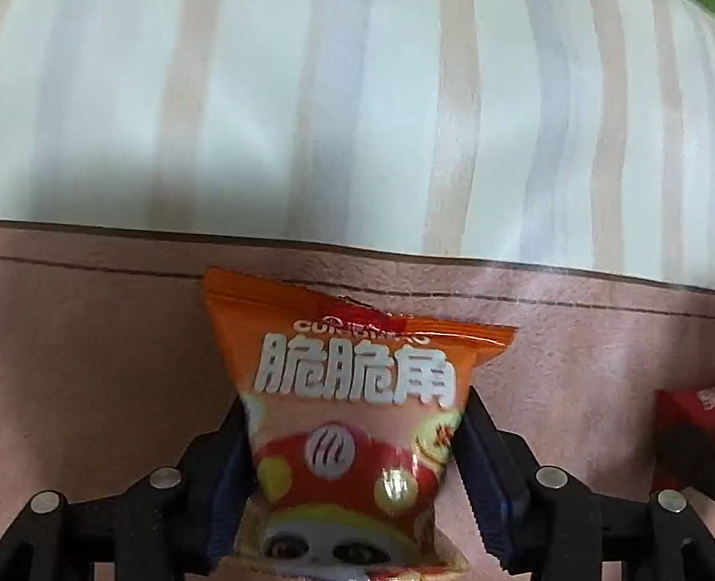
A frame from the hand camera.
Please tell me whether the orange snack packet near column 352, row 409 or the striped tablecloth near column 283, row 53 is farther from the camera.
The striped tablecloth is more distant.
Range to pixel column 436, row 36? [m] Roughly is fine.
About 0.12 m.
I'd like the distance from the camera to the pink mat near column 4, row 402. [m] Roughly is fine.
It's about 0.11 m away.
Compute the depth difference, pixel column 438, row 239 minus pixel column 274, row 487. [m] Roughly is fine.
Around 0.04 m, I think.
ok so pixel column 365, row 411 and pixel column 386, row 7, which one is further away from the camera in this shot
My answer is pixel column 386, row 7.
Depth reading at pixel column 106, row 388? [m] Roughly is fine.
Looks like 0.12 m.
